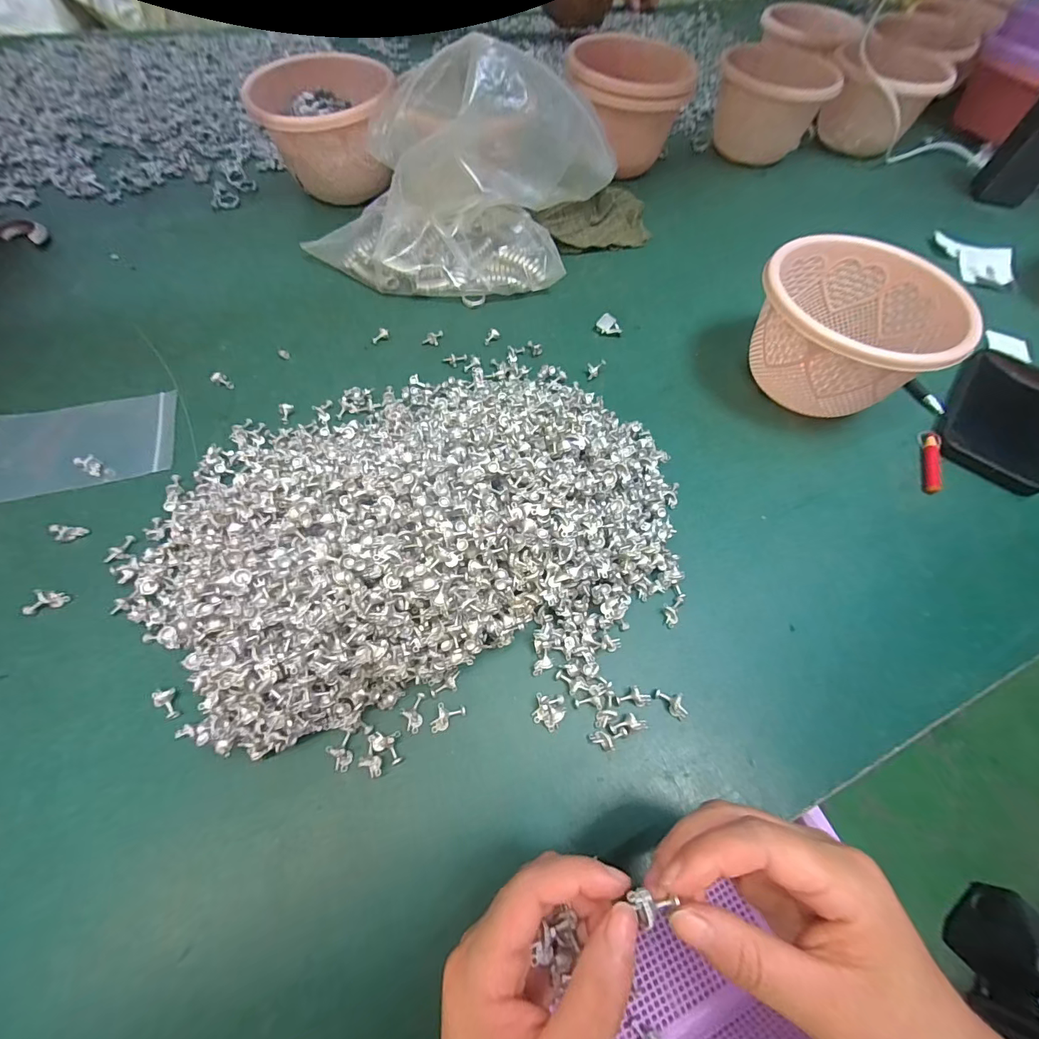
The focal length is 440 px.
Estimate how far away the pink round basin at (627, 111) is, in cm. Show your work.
Opposite edges: (627, 32), (627, 179)
Real size ≈ 17.7 cm
Apparent size = 179 - 32 = 147 px
Distance from the camera = focal length * real size / apparent size = 440 * 17.7 / 147 = 53.0 cm
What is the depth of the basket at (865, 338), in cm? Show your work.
Opposite edges: (753, 329), (984, 329)
Real size ≈ 19.0 cm
Apparent size = 984 - 753 = 231 px
Distance from the camera = focal length * real size / apparent size = 440 * 19.0 / 231 = 36.2 cm
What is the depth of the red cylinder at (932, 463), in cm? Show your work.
Opposite edges: (930, 432), (932, 494)
Real size ≈ 5.0 cm
Apparent size = sqrt((932 - 930)^2 + (494 - 432)^2) = 62 px
Distance from the camera = focal length * real size / apparent size = 440 * 5.0 / 62 = 35.5 cm
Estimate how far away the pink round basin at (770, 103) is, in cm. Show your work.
Opposite edges: (718, 87), (842, 87)
Real size ≈ 15.9 cm
Apparent size = 842 - 718 = 124 px
Distance from the camera = focal length * real size / apparent size = 440 * 15.9 / 124 = 56.4 cm
